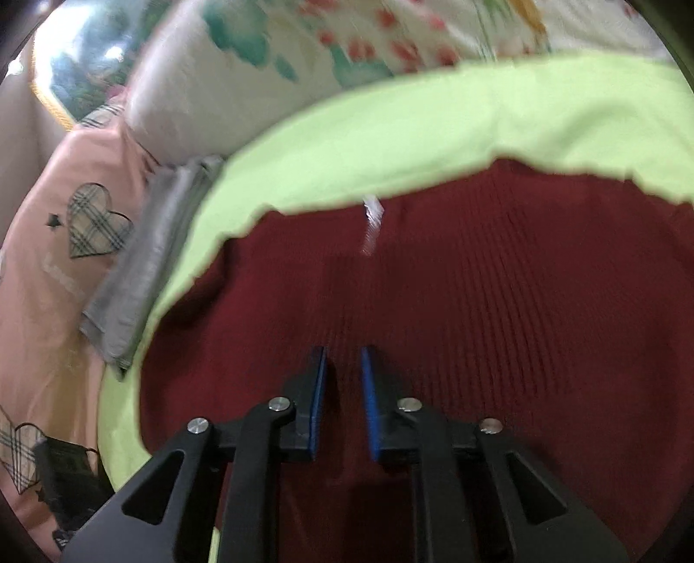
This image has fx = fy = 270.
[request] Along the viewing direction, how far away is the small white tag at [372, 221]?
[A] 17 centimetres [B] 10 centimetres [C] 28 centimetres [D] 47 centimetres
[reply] A
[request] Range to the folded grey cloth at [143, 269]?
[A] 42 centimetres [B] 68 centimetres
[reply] A
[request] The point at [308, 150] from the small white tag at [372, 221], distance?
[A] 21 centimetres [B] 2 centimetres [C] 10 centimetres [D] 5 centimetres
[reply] A
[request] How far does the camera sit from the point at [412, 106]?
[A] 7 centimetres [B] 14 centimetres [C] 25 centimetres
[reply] C
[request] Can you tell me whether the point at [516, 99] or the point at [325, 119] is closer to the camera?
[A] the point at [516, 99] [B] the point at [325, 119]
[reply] A
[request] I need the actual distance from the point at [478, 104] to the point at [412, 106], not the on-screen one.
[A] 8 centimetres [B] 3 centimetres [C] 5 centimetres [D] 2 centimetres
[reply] A
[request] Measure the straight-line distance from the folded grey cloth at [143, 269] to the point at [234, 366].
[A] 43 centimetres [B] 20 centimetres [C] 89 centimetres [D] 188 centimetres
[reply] A
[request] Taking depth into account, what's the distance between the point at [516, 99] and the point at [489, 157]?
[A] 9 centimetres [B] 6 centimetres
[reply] A
